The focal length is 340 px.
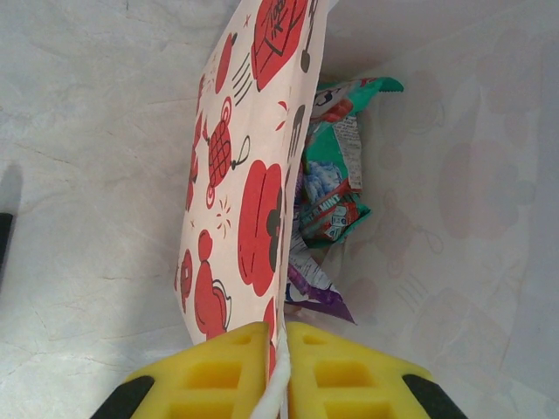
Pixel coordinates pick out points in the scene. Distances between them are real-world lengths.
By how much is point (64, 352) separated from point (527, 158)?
1.150ft

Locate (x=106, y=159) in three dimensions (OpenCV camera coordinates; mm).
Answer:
(-141, -43, 285)

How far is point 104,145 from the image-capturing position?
28.4 cm

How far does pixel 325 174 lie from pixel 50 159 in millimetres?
217

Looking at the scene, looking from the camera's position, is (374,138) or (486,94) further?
(374,138)

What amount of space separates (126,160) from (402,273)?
0.238m

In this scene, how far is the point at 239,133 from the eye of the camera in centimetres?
13.9

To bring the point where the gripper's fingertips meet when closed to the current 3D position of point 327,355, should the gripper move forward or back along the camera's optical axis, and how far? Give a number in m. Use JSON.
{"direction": "back", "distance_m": 0.022}

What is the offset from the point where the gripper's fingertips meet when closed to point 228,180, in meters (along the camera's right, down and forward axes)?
(-0.021, -0.048, 0.055)

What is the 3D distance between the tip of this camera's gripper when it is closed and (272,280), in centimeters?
1.6

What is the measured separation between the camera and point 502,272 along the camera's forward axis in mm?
176

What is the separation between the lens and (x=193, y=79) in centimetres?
30.6

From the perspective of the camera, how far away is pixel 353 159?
0.254 meters

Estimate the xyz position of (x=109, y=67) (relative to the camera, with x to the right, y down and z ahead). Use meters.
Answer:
(-0.137, -0.119, 0.282)

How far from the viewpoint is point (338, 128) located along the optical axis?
0.808 ft

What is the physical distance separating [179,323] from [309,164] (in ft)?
0.626

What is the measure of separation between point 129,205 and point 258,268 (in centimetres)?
22.4

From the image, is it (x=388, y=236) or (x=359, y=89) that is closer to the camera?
(x=359, y=89)

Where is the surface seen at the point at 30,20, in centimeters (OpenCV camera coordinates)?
(-18.7, -14.6, 26.1)

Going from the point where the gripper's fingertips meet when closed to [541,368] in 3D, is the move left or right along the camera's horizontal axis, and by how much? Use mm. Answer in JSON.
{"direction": "right", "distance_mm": 124}

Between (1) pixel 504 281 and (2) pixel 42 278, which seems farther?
(2) pixel 42 278

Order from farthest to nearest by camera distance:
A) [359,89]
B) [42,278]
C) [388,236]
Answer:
[42,278] → [388,236] → [359,89]

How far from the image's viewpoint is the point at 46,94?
267 mm

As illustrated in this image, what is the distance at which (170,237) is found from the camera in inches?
12.11

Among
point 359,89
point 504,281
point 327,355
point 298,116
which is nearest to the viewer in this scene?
point 327,355

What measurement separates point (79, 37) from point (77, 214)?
0.469ft

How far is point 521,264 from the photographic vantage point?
167mm
